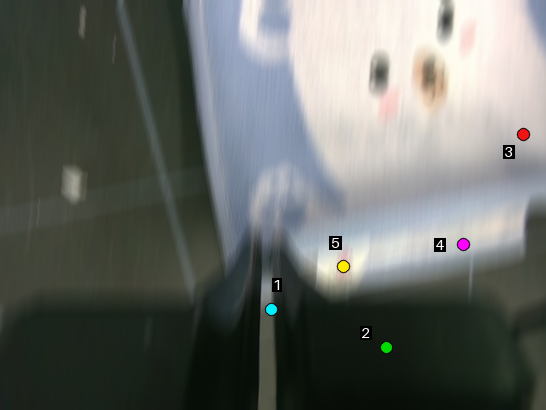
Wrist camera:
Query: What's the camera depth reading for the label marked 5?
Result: 170mm
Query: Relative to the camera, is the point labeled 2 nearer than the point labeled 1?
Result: yes
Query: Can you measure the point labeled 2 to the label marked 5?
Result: 142mm
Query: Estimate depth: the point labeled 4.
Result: 249mm
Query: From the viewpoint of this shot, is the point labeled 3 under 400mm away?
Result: yes
